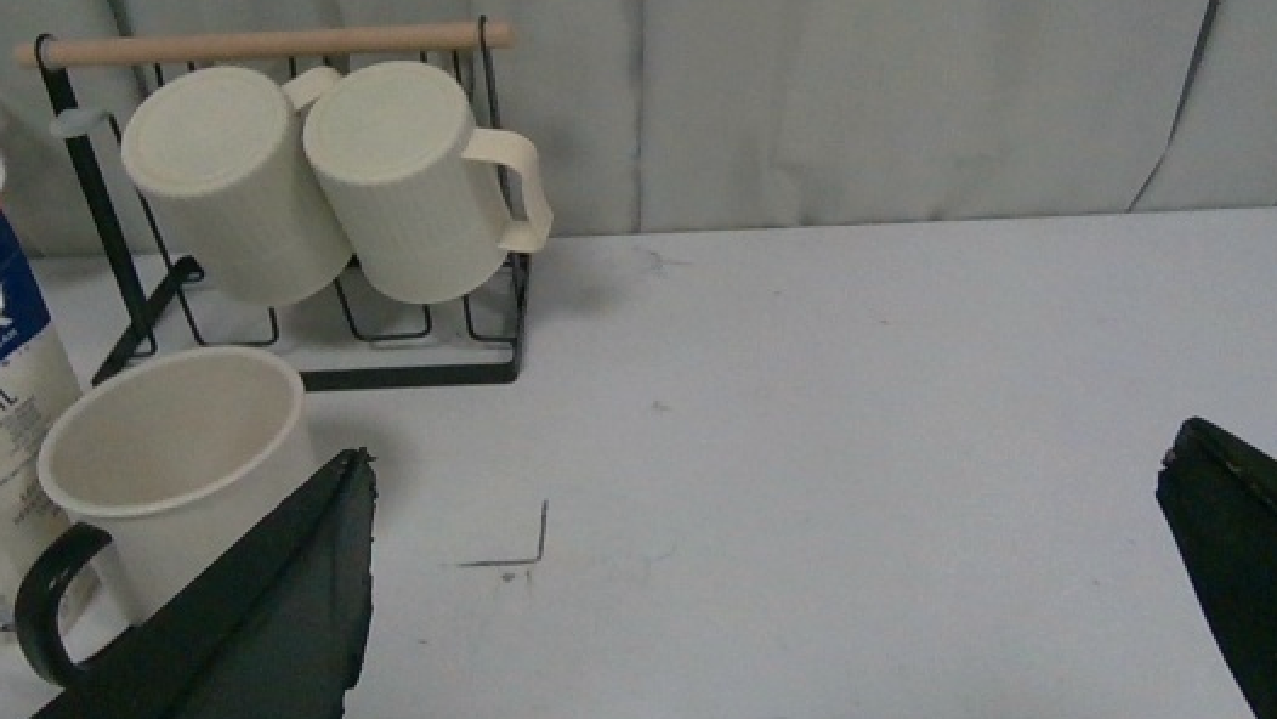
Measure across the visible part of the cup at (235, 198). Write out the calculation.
True size: about 11.6 cm
Edges: (225, 66), (244, 300)
Size in the image = sqrt((244 - 225)^2 + (300 - 66)^2) = 235 px
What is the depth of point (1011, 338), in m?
0.54
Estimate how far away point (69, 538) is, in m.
0.33
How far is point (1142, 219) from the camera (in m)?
0.65
